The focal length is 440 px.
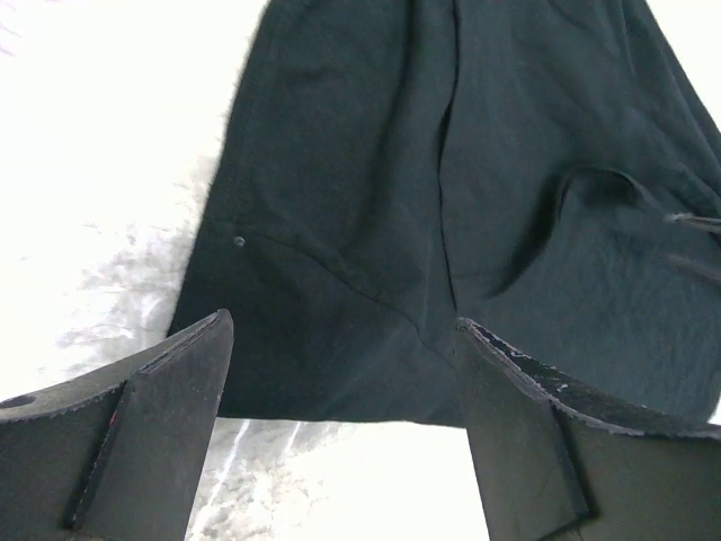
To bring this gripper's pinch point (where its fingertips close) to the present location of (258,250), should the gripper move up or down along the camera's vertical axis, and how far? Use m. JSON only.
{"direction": "up", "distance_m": 0.029}

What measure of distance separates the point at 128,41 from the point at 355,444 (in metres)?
0.241

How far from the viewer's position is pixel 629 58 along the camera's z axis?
1.175 ft

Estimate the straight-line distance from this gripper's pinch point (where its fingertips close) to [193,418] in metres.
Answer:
0.055

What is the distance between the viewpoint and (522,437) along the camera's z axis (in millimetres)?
87

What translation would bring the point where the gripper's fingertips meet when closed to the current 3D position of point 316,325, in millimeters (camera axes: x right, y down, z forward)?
(-17, 10, 86)

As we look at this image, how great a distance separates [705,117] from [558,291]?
0.274 meters

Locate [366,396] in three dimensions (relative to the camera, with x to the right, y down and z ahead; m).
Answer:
(0.005, 0.071, 0.255)

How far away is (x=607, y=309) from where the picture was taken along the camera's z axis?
1.296ft

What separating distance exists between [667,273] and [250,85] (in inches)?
17.60

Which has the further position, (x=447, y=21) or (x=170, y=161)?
(x=447, y=21)

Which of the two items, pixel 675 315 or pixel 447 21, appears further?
pixel 675 315

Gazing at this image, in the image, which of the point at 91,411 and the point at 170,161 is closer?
the point at 91,411

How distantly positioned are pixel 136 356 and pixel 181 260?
0.111 meters

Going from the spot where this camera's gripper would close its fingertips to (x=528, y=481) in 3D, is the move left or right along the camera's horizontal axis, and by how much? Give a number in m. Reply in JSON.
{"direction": "right", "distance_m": 0.038}

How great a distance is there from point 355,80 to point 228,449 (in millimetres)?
207

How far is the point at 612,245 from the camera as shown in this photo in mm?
388

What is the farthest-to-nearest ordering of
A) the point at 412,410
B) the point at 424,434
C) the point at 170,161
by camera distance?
the point at 424,434, the point at 412,410, the point at 170,161

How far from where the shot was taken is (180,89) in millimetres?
198

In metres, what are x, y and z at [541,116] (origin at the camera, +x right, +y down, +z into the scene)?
(0.132, -0.113, 0.316)

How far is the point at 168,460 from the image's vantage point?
0.335 ft

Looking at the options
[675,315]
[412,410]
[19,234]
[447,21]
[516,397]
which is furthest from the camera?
[675,315]

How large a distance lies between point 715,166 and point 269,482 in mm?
515

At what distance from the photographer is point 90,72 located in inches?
7.09

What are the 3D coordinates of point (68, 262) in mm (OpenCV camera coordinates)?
(-122, -5, 183)

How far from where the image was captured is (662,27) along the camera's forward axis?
0.398 m

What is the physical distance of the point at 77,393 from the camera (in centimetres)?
7.9
